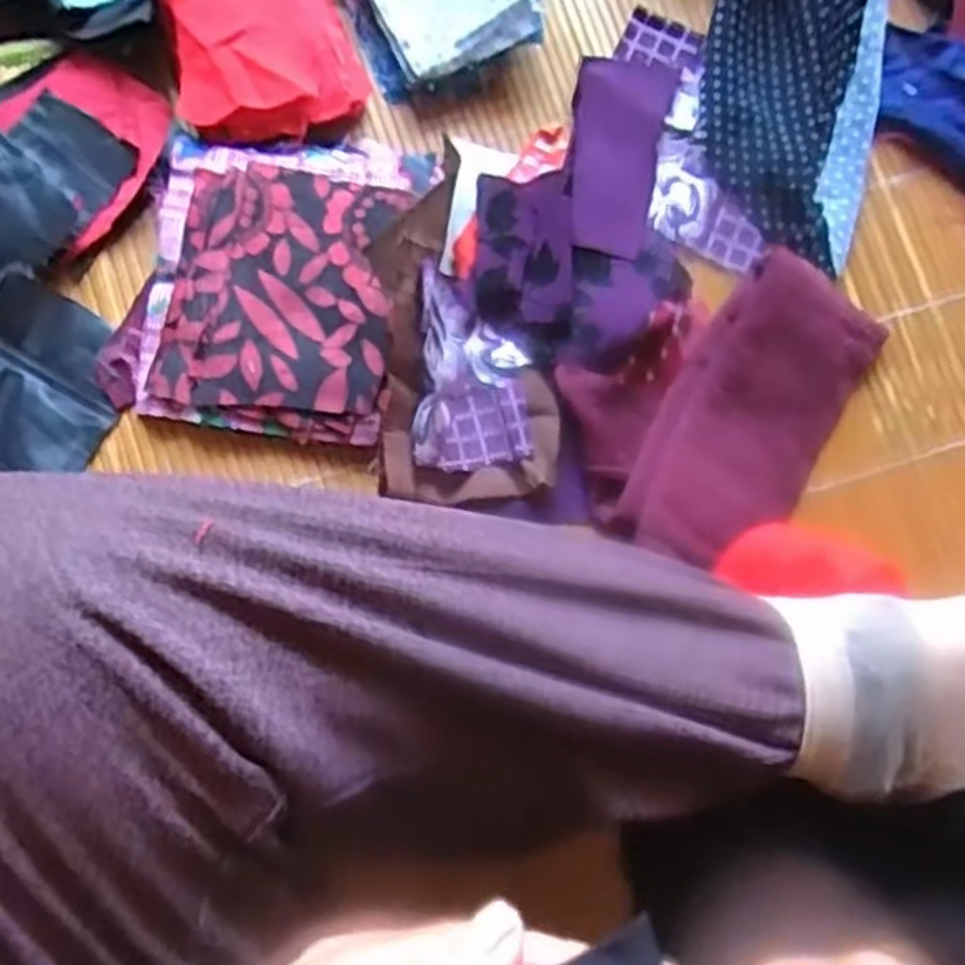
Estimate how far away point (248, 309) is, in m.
0.387
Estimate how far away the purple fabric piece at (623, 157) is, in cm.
42.6
